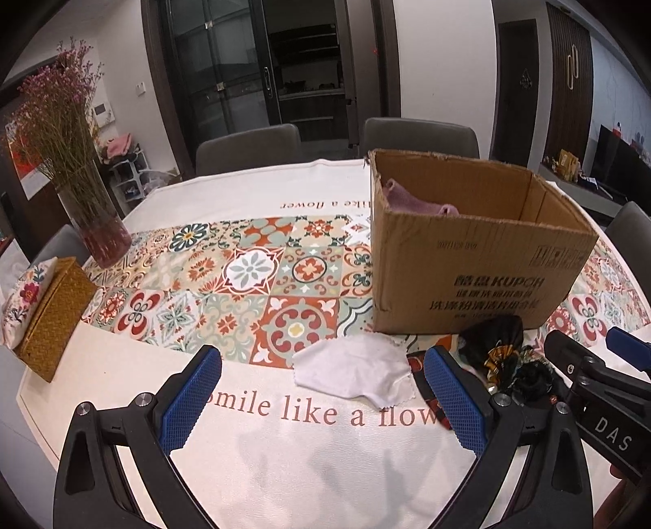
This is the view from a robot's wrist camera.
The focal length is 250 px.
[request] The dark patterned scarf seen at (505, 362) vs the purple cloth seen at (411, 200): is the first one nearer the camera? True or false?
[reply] true
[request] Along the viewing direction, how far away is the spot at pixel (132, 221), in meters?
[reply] 0.601 meters
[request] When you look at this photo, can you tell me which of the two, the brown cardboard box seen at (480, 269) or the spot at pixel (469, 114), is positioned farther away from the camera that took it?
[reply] the spot at pixel (469, 114)
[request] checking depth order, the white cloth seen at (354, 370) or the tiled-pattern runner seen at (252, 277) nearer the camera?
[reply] the white cloth
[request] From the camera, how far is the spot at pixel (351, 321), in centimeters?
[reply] 28.9 centimeters
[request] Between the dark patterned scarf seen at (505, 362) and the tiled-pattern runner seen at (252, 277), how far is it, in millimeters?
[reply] 341 millimeters
